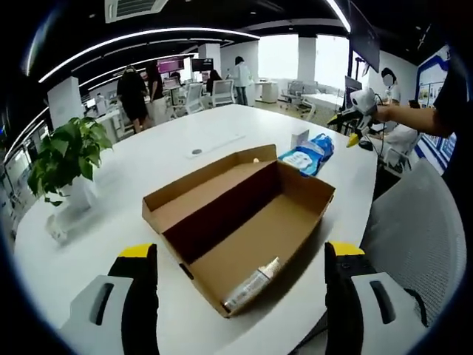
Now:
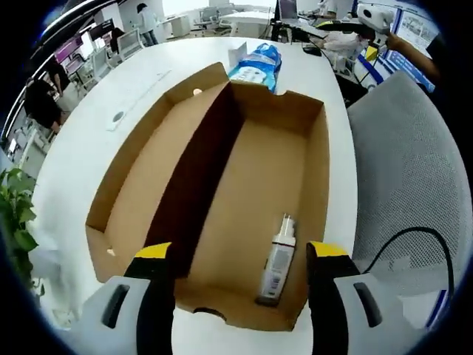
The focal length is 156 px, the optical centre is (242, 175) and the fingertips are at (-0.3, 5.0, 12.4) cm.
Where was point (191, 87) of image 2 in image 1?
[253, 156]
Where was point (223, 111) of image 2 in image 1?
[263, 180]
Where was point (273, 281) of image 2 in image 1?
[241, 294]
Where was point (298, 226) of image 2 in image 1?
[281, 269]
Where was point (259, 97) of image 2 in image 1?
[292, 177]
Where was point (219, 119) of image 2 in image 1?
[260, 184]
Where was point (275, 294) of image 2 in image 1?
[236, 303]
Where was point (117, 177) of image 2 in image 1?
[175, 191]
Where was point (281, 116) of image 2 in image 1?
[305, 195]
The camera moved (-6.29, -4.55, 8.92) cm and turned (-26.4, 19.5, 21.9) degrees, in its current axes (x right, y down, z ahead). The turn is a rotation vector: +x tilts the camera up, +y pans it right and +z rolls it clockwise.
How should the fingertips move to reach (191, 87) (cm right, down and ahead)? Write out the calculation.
In image 1: (253, 156)
Lens distortion: too large to triangulate
Depth by eye ≈ 24.4 cm
Right of the camera ≈ -9.3 cm
Down from the camera ≈ -16.2 cm
Offset = (right, down, depth) - fingertips = (-9.3, -16.2, 24.4) - (-0.3, 5.0, 12.4) = (-9.0, -21.2, 12.0) cm
Would the fingertips close on that exact spot? no
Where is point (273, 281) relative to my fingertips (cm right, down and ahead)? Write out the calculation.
In image 1: (241, 294)
Lens distortion: large, but it has little effect on this depth
Without the rotation = (241, 294) rotated by (26.4, -19.5, -21.9) degrees = (217, 210)
Parallax in y = 210 - 281 = -71 px
Pixels from centre = 210 - 175 = 35 px
Depth = (focal length * move down - pixels from centre * move ahead) / parallax = (156 * (-4.55) - 35 * 8.92) / (-71) = (-709.8 - 312.2) / (-71) = -1022 / (-71) = 14.4 cm
Right of the camera ≈ 3.5 cm
Down from the camera ≈ 11.8 cm
Offset = (right, down, depth) - fingertips = (3.5, 11.8, 14.4) - (-0.3, 5.0, 12.4) = (3.8, 6.8, 2.0) cm
Would the fingertips close on that exact spot? no
